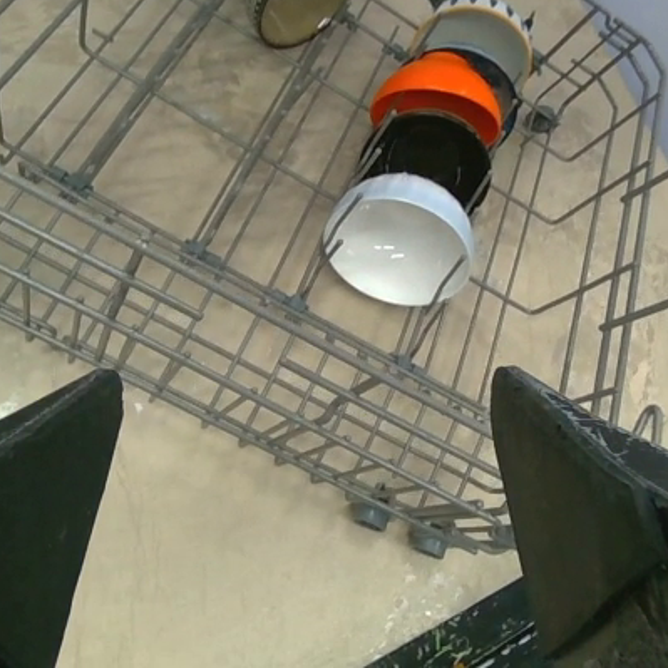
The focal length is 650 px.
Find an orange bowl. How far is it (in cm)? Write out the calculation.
Position in the image: (439, 82)
Edge pixels: (383, 83), (498, 104)
Span in the image = √((498 - 383)² + (104 - 83)²) = 117 px
Real span ≈ 9.6 cm
Depth = focal length · real span / span in the image = 650 · 9.6 / 117 = 53.3 cm
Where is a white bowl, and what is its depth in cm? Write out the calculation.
Position in the image: (397, 233)
Edge pixels: (323, 240), (472, 240)
Span in the image = 472 - 323 = 149 px
Real span ≈ 11.8 cm
Depth = focal length · real span / span in the image = 650 · 11.8 / 149 = 51.5 cm
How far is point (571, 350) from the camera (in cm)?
64.0
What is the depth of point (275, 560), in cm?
46.5
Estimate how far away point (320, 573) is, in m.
0.474
